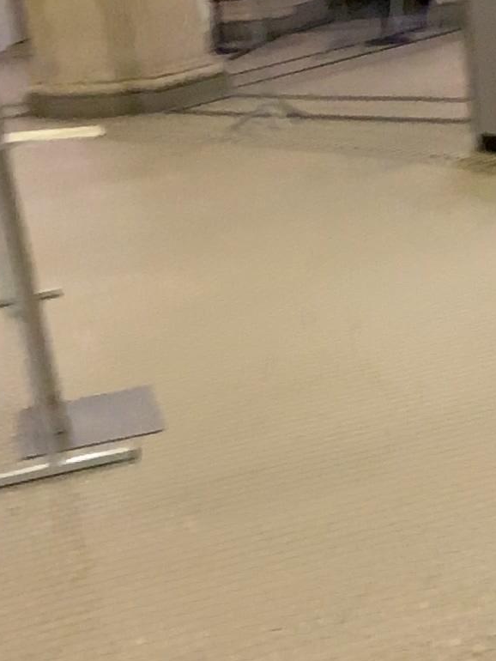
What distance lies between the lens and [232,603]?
283 cm

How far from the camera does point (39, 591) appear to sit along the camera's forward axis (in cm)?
301

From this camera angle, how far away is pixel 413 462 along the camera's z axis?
133 inches

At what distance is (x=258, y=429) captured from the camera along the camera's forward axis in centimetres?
372

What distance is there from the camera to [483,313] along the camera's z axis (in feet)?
14.5

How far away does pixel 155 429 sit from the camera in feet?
12.5
